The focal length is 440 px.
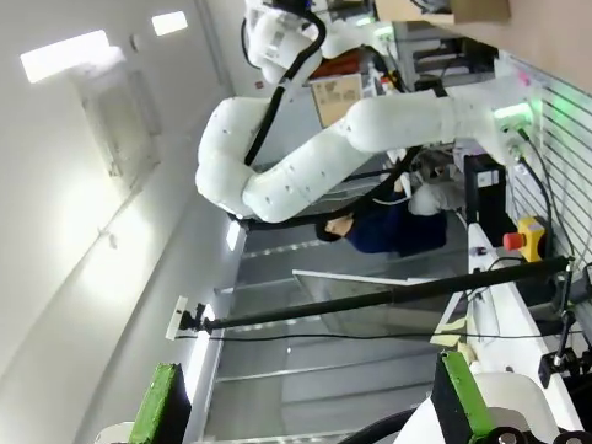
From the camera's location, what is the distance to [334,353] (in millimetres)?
3713

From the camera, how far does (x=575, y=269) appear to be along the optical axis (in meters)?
0.738

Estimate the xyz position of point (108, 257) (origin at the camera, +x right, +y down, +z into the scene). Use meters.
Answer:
(-1.115, 0.201, 2.504)

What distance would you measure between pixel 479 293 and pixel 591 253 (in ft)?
1.441

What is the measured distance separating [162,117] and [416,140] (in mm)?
3193

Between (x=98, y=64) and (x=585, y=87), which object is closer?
(x=585, y=87)

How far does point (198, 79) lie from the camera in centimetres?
468.5

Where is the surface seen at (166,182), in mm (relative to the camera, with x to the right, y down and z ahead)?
(-1034, -323, 3481)

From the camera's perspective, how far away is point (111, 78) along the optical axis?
2888mm

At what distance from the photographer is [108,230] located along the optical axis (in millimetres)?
2552

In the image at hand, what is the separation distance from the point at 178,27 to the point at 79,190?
9.060ft

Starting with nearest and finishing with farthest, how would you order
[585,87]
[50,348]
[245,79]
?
[585,87]
[50,348]
[245,79]

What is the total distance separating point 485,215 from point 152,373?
2209 millimetres

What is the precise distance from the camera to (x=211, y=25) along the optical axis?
5354 mm

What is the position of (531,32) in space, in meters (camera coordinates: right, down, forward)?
(0.298, -0.244, 0.480)

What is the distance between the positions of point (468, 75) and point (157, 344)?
2.568m

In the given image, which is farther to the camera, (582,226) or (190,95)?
(190,95)

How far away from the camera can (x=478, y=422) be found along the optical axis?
0.319ft

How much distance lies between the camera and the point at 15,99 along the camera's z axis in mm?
1898

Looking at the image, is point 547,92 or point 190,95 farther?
point 190,95

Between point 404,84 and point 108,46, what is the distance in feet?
6.881

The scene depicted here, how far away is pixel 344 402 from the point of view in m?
3.222

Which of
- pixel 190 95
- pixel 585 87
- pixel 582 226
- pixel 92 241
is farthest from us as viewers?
pixel 190 95
